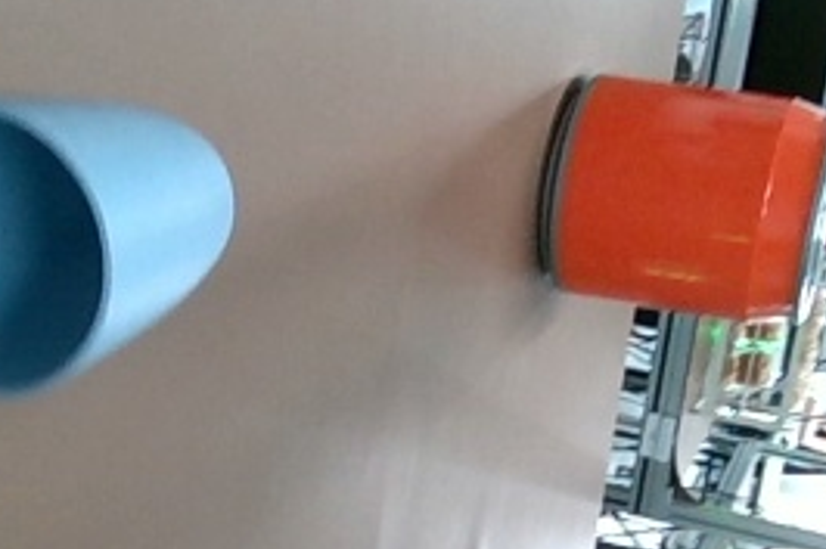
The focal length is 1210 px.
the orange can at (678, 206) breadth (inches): 8
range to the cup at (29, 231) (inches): 14
